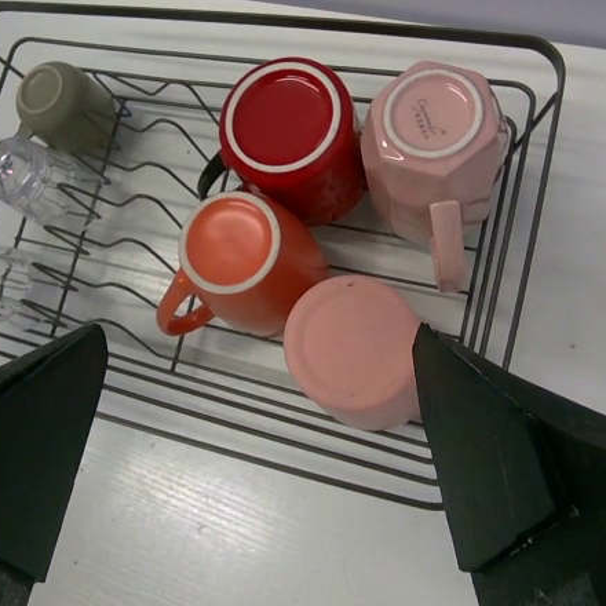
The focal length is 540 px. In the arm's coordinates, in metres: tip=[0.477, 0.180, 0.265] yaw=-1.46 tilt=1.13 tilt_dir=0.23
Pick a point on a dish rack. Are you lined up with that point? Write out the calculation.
Dish rack: pixel (212, 389)
Going straight down, the gripper lands at: (323, 364)
Offset right in the image ≈ -0.112 m
Offset up in the image ≈ -0.007 m
Image right, in the arm's axes = (cos(yaw), sin(yaw)) = (cos(-1.46), sin(-1.46)) = (0.111, -0.994)
Image up, in the arm's axes = (-sin(yaw), cos(yaw)) = (0.994, 0.111)
Move = offset right × image right + offset up × image up = -0.112 × (0.111, -0.994) + (-0.007) × (0.994, 0.111) = (-0.019, 0.111) m
New position = tip + move = (0.477, 0.180) + (-0.019, 0.111) = (0.458, 0.291) m
Length of the move = √((-0.019)² + 0.111²) = 0.113 m
Lined up (within 0.02 m)? 0.113 ≥ 0.02, so no
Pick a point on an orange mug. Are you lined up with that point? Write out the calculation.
Orange mug: pixel (248, 258)
Going straight down, the gripper lands at: (323, 364)
Offset right in the image ≈ -0.043 m
Offset up in the image ≈ 0.058 m
Image right, in the arm's axes = (cos(yaw), sin(yaw)) = (cos(-1.46), sin(-1.46)) = (0.111, -0.994)
Image up, in the arm's axes = (-sin(yaw), cos(yaw)) = (0.994, 0.111)
Move = offset right × image right + offset up × image up = -0.043 × (0.111, -0.994) + 0.058 × (0.994, 0.111) = (0.053, 0.049) m
New position = tip + move = (0.477, 0.180) + (0.053, 0.049) = (0.530, 0.229) m
Length of the move = √(0.053² + 0.049²) = 0.072 m
Lined up (within 0.02 m)? 0.072 ≥ 0.02, so no
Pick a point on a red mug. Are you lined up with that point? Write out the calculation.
Red mug: pixel (288, 120)
Going straight down, the gripper lands at: (323, 364)
Offset right in the image ≈ -0.024 m
Offset up in the image ≈ 0.144 m
Image right, in the arm's axes = (cos(yaw), sin(yaw)) = (cos(-1.46), sin(-1.46)) = (0.111, -0.994)
Image up, in the arm's axes = (-sin(yaw), cos(yaw)) = (0.994, 0.111)
Move = offset right × image right + offset up × image up = -0.024 × (0.111, -0.994) + 0.144 × (0.994, 0.111) = (0.140, 0.040) m
New position = tip + move = (0.477, 0.180) + (0.140, 0.040) = (0.617, 0.220) m
Length of the move = √(0.140² + 0.040²) = 0.146 m
Lined up (within 0.02 m)? 0.146 ≥ 0.02, so no
